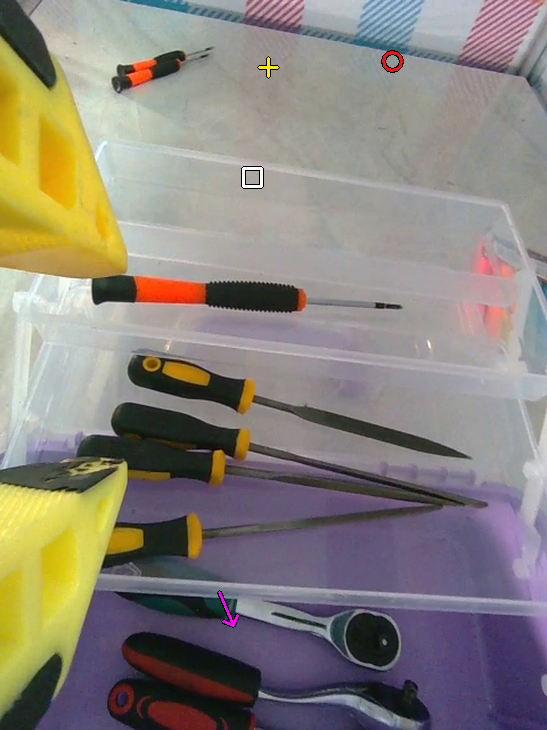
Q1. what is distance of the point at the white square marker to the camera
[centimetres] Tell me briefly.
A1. About 24.6 cm from the camera.

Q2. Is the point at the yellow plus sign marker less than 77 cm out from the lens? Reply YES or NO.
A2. YES

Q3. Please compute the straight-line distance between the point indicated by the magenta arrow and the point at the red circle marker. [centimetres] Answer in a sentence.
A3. My estimate is 73.7 cm.

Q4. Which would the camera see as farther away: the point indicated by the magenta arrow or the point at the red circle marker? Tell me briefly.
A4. The point at the red circle marker.

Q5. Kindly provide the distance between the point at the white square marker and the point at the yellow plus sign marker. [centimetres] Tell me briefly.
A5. Looks like 43.2 cm.

